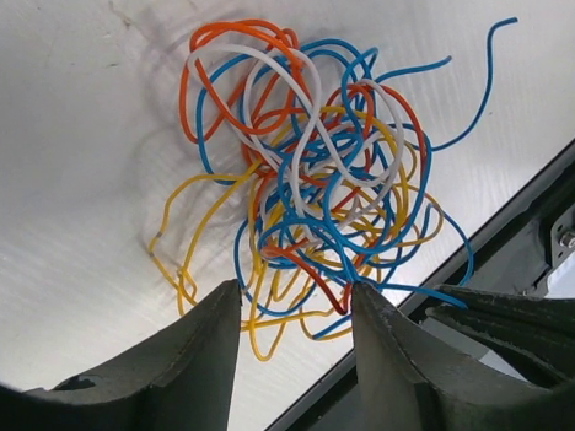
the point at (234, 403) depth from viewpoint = 10.4 inches.
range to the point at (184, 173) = 6.7 inches.
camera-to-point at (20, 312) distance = 6.4 inches.
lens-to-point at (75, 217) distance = 6.1 inches.
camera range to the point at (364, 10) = 6.8 inches.
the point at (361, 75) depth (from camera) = 7.4 inches.
